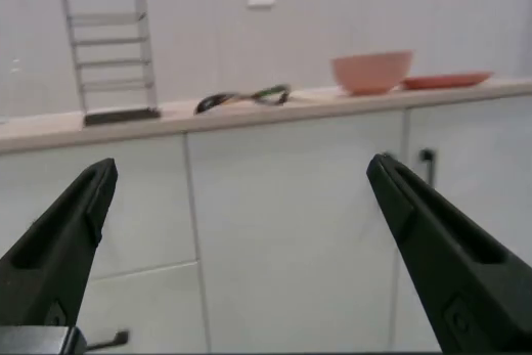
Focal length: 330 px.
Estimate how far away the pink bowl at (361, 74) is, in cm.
61.9
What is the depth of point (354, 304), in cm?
68.0
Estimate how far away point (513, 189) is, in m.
0.71
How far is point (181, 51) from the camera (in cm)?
103.6
